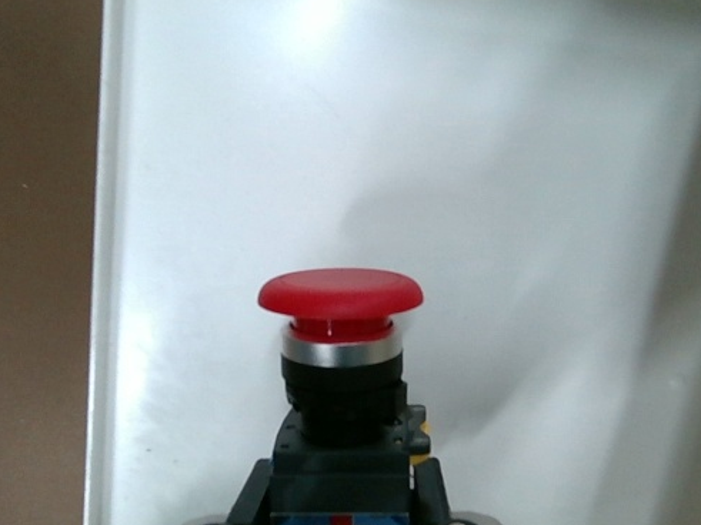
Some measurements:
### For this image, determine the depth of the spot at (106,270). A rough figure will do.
0.23m

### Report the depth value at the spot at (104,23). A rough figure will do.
0.21m

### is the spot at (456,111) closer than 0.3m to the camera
yes

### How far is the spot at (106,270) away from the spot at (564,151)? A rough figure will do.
0.19m

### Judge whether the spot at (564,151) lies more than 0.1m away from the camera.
yes

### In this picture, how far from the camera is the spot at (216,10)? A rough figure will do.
0.21m

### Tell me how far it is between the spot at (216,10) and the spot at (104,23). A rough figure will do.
0.04m

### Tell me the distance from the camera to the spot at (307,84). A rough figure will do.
0.22m

